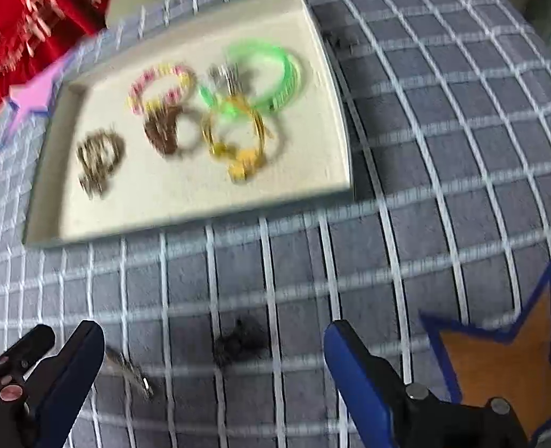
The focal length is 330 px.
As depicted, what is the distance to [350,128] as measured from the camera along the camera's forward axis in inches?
8.73

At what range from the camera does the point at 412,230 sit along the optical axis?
19.1cm

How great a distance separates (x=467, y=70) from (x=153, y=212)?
281 millimetres

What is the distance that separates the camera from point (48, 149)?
28.4 cm

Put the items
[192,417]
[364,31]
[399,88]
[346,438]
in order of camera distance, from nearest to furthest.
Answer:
[346,438] < [192,417] < [399,88] < [364,31]

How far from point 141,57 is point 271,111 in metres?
0.179

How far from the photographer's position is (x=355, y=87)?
0.230 meters

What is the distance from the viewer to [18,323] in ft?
0.860

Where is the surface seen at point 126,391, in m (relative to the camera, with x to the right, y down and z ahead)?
(-0.109, 0.129, 0.207)

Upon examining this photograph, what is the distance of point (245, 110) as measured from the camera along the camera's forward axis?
22.4 centimetres

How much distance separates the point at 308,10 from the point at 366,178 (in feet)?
0.471

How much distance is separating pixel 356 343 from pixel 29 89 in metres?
0.605

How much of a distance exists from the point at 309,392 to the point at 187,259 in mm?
124

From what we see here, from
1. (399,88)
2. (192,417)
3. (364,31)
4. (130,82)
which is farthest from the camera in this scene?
(130,82)

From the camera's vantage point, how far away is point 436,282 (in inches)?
7.00

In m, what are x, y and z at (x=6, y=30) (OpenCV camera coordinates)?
(-1.140, -0.918, 0.905)

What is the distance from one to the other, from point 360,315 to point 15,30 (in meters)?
1.456

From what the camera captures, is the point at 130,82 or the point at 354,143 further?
the point at 130,82

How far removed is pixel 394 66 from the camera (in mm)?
227

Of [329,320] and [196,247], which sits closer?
[329,320]

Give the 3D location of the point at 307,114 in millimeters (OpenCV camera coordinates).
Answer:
(25, -80, 232)

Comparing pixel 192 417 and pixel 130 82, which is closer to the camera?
pixel 192 417

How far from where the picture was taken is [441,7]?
23.2 centimetres
